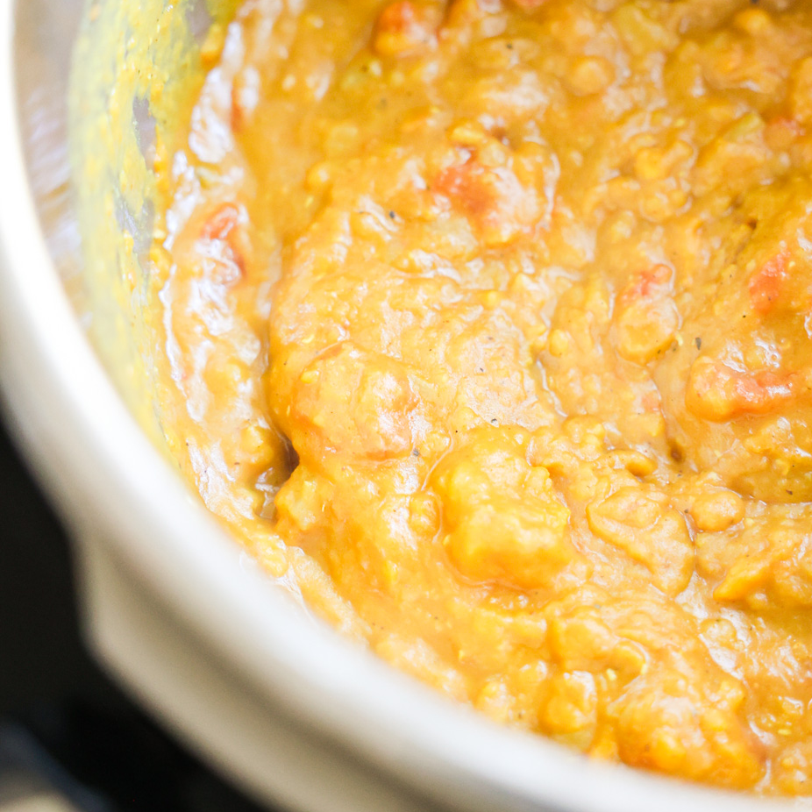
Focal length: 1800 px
Operator: Checking: how far is the spot at pixel <317, 306> from my camera right now?
Robot: 0.307 metres
Operator: In terms of distance to the camera, which is greater: the spot at pixel <540, 619> or the spot at pixel <101, 423>?
Robot: the spot at pixel <540, 619>
Operator: How far is the diced tomato @ <736, 391> from where the picture was taken?
Robot: 0.304 metres
Operator: please estimate depth for the spot at pixel <597, 448>
Robot: 0.303 metres
